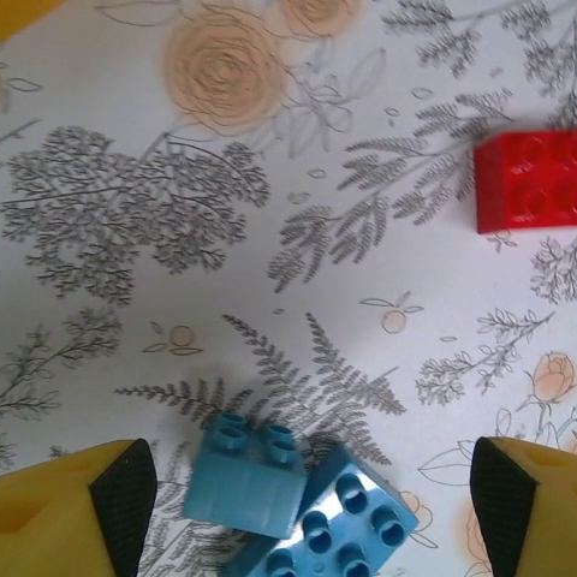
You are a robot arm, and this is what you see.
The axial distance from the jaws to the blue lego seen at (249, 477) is 1.0in.
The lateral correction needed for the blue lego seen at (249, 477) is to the left.
